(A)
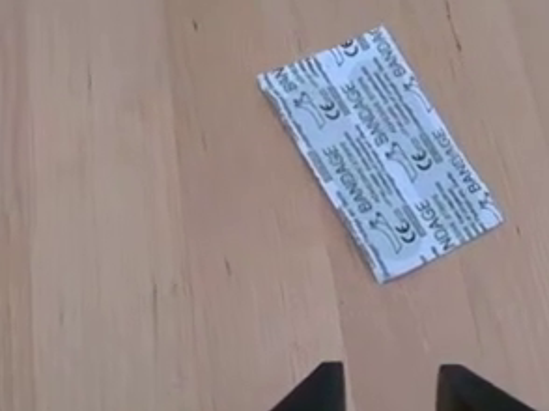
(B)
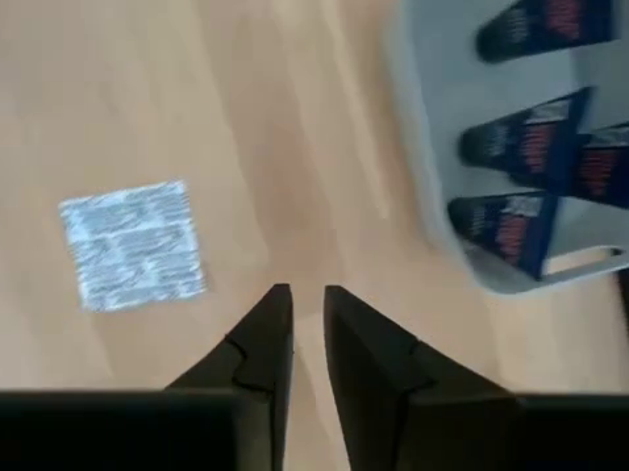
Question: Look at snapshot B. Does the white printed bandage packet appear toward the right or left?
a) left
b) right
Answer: a)

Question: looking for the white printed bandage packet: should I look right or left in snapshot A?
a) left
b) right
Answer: b)

